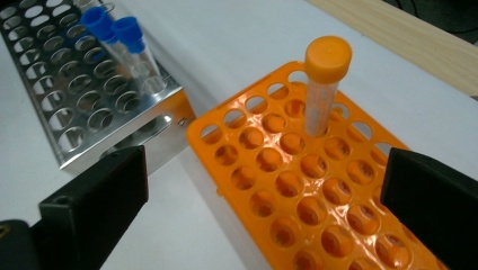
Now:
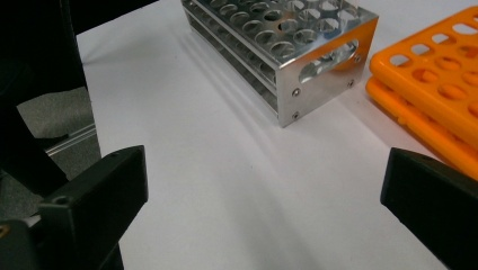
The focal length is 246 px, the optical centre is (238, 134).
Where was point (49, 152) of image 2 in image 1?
out of view
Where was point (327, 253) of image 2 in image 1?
out of view
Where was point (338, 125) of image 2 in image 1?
[173, 191]
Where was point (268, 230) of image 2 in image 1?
out of view
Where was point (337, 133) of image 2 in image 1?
[169, 201]
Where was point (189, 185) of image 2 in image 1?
out of view
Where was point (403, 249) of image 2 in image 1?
out of view
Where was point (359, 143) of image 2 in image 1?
[187, 213]
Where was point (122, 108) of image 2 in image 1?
out of view
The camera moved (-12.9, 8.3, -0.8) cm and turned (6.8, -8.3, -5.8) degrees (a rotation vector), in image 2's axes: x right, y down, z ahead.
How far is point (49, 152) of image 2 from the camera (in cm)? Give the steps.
In image 1: out of view, so can't triangulate
Depth by eye: about 119.7 cm
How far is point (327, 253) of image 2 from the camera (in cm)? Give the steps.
In image 1: out of view, so can't triangulate
Depth by eye: about 17.3 cm
